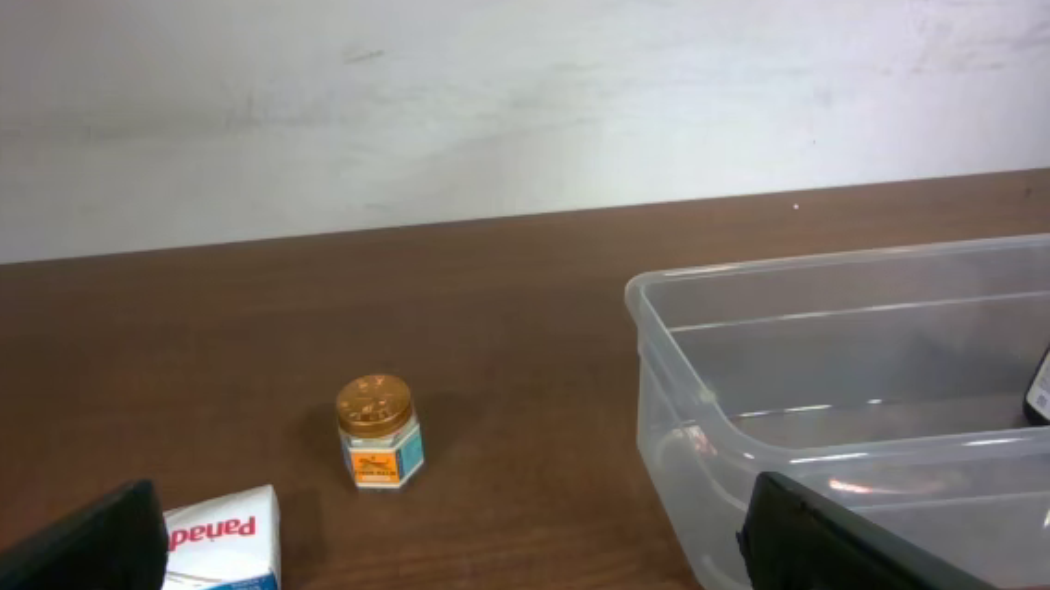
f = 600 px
gripper aperture needed for the jar?
a) 2.2 cm
b) 1.3 cm
c) 3.8 cm
d) 6.6 cm
c

I'd like the distance from the camera to the jar.
a) 14.5 cm
b) 29.9 cm
c) 7.0 cm
b

What's the end-to-end length of the jar?
a) 9.1 cm
b) 5.9 cm
c) 2.5 cm
d) 3.8 cm
b

Find the distance between the jar seen at 374,402 and the container seen at 838,367.
a) 16.5 cm
b) 25.0 cm
b

